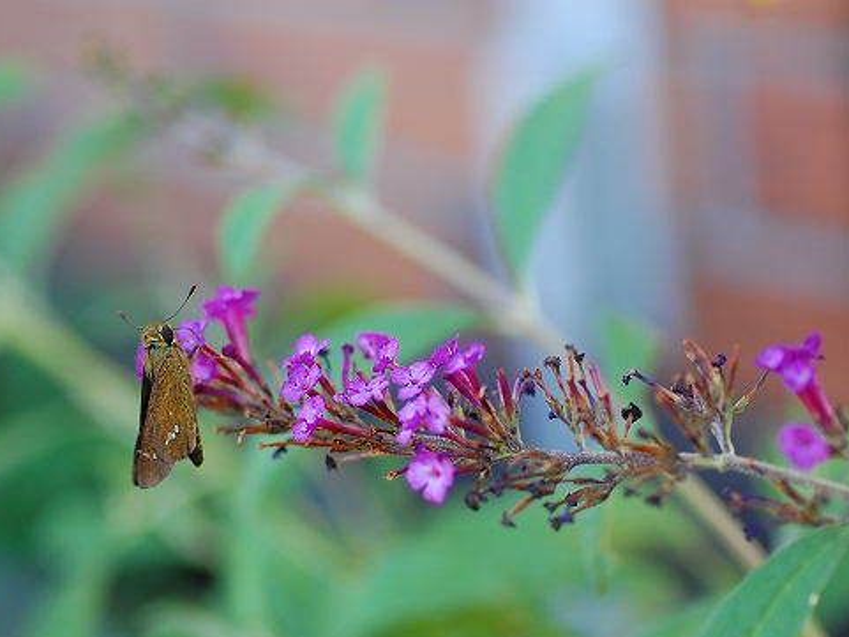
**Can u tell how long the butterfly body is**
About 2.0 cm

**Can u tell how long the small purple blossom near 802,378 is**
About 1.2 cm

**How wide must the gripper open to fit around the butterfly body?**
About 0.7 cm

